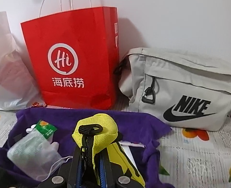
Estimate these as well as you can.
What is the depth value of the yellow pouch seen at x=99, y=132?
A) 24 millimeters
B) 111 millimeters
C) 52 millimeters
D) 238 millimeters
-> B
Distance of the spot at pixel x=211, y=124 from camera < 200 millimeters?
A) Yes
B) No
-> B
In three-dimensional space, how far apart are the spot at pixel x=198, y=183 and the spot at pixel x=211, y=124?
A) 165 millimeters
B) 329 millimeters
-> A
